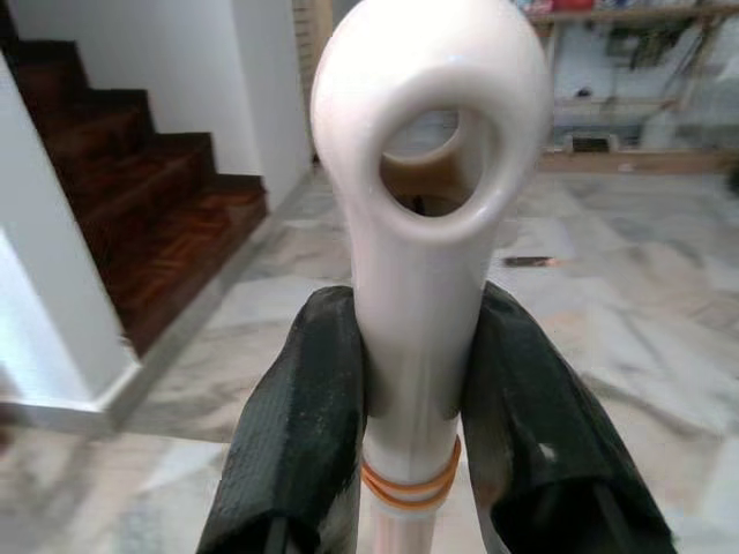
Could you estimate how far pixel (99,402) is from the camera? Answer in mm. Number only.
1019
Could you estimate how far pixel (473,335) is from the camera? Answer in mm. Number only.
82
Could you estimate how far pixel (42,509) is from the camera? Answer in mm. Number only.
917
